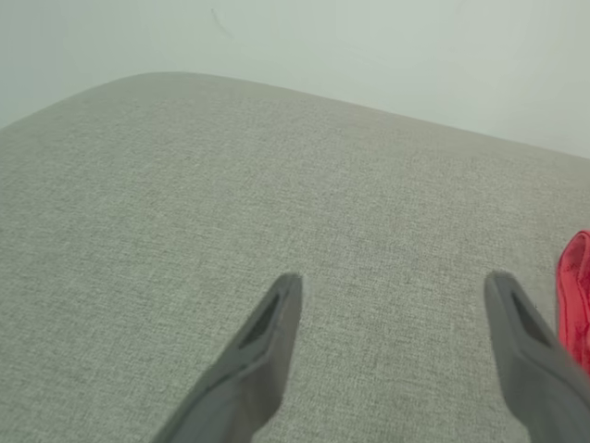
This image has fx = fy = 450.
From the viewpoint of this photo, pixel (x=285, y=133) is 38 cm away.
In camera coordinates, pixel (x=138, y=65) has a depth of 70 cm.
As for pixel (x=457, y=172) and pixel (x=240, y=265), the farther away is pixel (x=457, y=172).
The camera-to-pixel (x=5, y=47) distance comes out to 75 cm.
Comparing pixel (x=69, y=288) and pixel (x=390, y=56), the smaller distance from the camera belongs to pixel (x=69, y=288).
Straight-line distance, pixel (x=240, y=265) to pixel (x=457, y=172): 19 cm.
